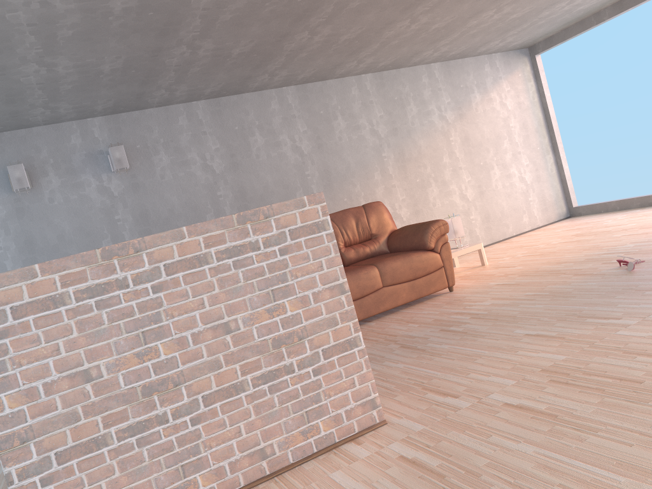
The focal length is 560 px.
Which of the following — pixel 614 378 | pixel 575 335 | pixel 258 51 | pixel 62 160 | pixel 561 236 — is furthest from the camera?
pixel 561 236

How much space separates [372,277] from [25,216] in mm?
3241

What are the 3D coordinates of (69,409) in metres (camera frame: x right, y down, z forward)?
(-0.90, 0.58, 1.97)

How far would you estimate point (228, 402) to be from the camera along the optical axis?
2.20 metres

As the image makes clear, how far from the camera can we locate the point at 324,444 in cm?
236

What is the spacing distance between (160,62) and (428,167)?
12.2ft

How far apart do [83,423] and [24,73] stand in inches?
117

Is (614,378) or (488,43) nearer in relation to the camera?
(614,378)

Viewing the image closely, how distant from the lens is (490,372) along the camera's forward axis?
2760 mm

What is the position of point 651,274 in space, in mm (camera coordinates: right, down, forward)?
(2167, 202, 3764)

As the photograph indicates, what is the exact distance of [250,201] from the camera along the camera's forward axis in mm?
6112

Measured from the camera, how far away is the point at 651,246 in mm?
4662

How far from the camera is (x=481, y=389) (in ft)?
8.48

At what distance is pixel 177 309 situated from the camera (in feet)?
7.05

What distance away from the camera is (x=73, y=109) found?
5066mm

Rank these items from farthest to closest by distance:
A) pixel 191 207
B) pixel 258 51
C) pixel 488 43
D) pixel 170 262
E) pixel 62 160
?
pixel 488 43 → pixel 191 207 → pixel 62 160 → pixel 258 51 → pixel 170 262

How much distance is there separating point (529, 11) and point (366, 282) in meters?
3.60

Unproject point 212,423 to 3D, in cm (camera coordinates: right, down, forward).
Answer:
(-44, 69, 217)

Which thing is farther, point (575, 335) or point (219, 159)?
point (219, 159)

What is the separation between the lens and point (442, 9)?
201 inches

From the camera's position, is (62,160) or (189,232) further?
(62,160)

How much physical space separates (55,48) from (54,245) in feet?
7.23

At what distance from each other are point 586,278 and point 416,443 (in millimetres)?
2546
